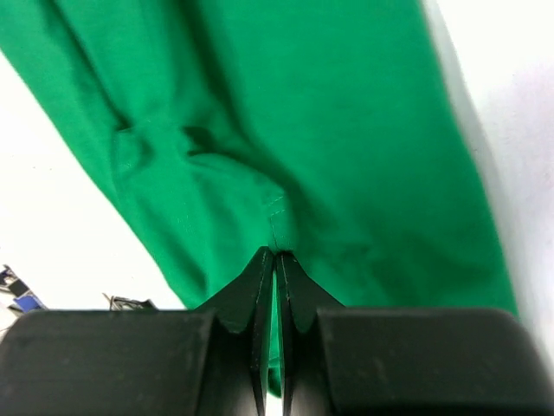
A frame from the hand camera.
1. how far away is the point at (286, 112) from the point at (63, 226)
Report lengths in mm. No need to be exact. Reply in plain English.
Around 318 mm.
2. If I'm looking through this camera, how far away is the point at (155, 55), in mm? No need to be exact. Reply in plain English.
Depth: 143 mm.
3. How far does the point at (552, 83) lie from the point of view of this shot, in mm? No need to be exact. Reply in plain English.
Roughly 88 mm from the viewpoint.
